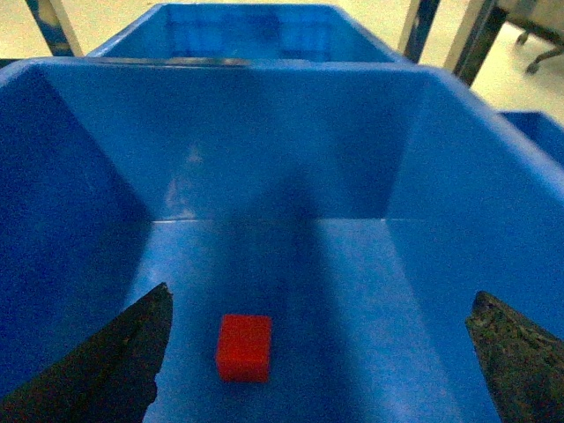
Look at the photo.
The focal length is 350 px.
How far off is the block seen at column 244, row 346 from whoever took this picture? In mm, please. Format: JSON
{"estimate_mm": 248}
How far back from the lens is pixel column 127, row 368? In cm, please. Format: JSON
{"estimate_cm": 7.8}
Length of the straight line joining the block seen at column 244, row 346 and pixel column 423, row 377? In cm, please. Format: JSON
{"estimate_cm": 14.2}
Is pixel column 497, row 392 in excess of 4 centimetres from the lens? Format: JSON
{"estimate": true}
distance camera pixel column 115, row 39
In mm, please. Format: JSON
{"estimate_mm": 436}
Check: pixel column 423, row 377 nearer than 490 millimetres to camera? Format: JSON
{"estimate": true}
